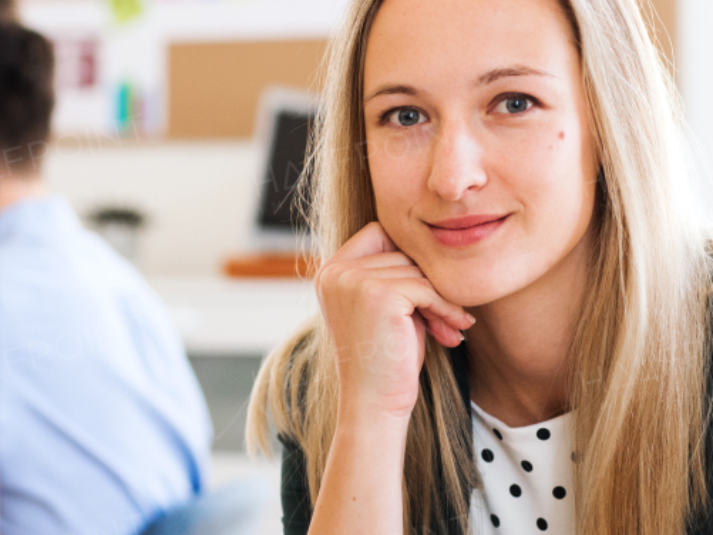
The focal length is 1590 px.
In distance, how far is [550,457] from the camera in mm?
1182

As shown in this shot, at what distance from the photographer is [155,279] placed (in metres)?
3.09

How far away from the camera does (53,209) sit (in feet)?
6.05

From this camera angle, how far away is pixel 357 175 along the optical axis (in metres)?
1.28

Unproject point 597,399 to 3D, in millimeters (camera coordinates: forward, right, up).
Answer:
(1168, 178, -98)

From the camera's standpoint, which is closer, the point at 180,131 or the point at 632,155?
the point at 632,155

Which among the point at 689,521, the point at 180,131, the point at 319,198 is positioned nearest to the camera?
the point at 689,521

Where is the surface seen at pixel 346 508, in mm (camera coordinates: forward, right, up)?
(1091, -6, -164)

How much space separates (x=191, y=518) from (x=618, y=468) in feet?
1.84

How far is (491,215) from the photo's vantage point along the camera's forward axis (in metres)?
1.15

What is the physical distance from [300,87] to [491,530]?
2.06m

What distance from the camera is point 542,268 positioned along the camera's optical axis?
1162 millimetres

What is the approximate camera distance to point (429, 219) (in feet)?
3.84

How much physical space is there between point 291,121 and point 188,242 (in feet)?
1.18

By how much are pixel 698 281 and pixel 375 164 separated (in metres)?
0.26

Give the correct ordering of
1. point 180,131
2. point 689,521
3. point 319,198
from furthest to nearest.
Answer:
point 180,131, point 319,198, point 689,521

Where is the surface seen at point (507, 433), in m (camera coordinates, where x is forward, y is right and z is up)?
(1.20, 0.11, -0.13)

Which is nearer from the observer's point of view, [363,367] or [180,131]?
[363,367]

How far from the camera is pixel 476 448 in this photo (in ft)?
3.99

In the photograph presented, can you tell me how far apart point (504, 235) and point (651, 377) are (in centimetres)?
15

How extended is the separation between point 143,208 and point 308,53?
0.48 meters

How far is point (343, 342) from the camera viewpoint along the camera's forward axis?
1153mm
